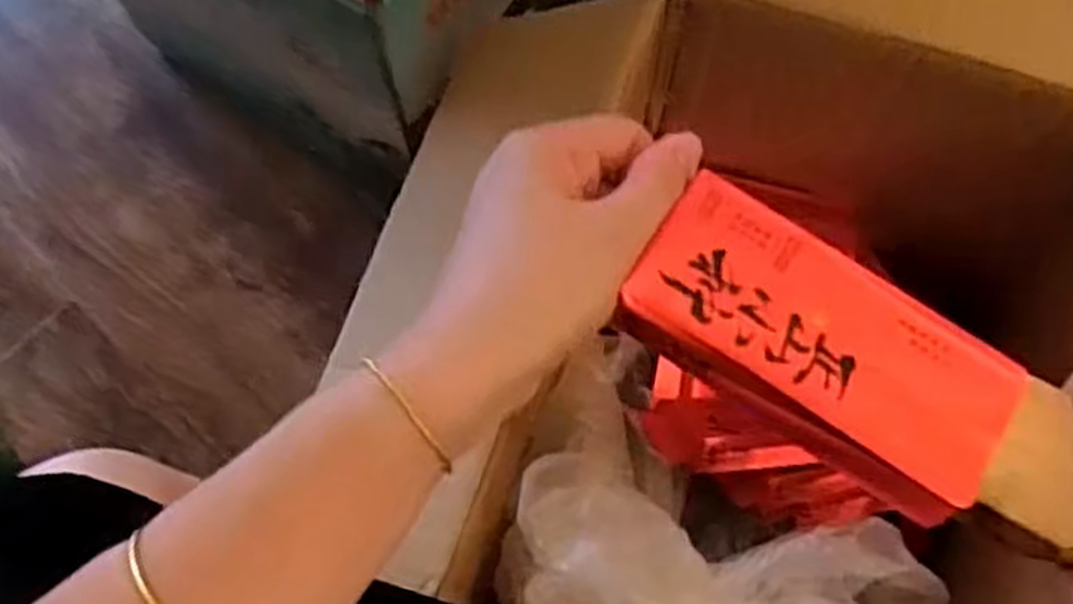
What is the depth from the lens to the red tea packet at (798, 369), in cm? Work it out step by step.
Edges: (655, 234), (991, 457)
Real size parallel to the image plane ≈ 12.6 cm
Apparent size = √((991 − 655)² + (457 − 234)²) = 403 px
Focal length ≈ 1000 px
Distance from the camera = focal length × real size / apparent size = 1000 × 12.6 / 403 = 31.3 cm
